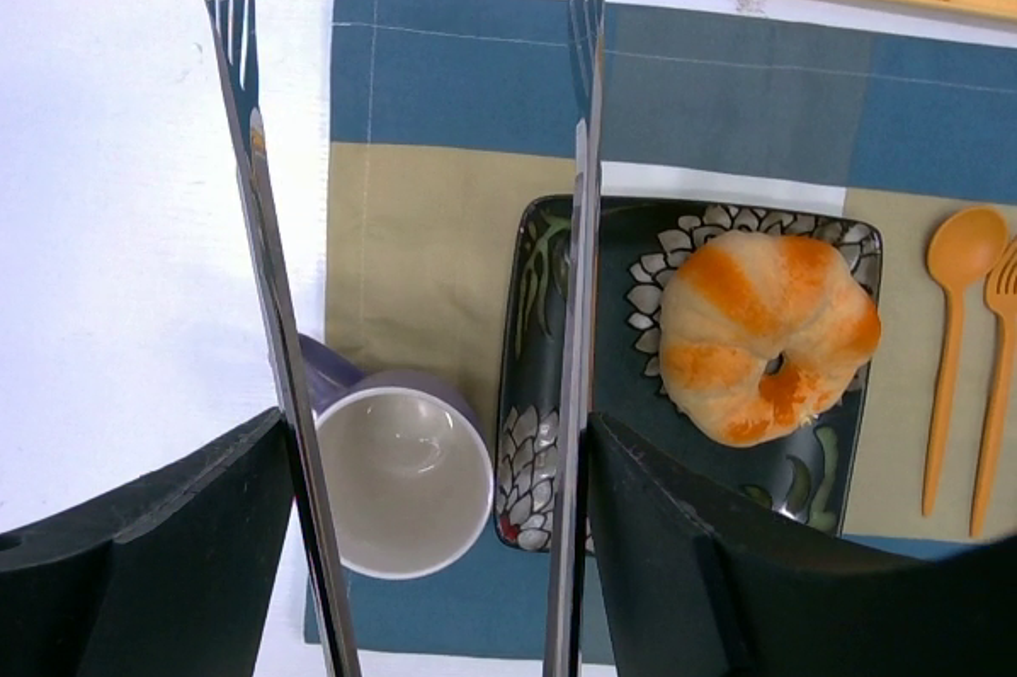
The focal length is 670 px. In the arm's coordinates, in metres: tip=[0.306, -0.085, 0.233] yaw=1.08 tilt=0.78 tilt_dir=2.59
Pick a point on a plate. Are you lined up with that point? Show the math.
Plate: at (677, 225)
Where the gripper would land if lowered vertically: (434, 335)
Error right in the image ≈ 0.127 m
Error up in the image ≈ 0.060 m
Image right, in the arm's axes = (cos(yaw), sin(yaw)) = (cos(1.08), sin(1.08)) = (0.471, 0.882)
Image up, in the arm's axes = (-sin(yaw), cos(yaw)) = (-0.882, 0.471)
Move = error right · image right + error up · image up = 0.127 · (0.471, 0.882) + 0.060 · (-0.882, 0.471) = (0.007, 0.140) m
New position = tip + move = (0.306, -0.085) + (0.007, 0.140) = (0.313, 0.055) m
Length of the move = √(0.007² + 0.140²) = 0.140 m
Lined up (within 0.02 m)? 0.140 ≥ 0.02, so no
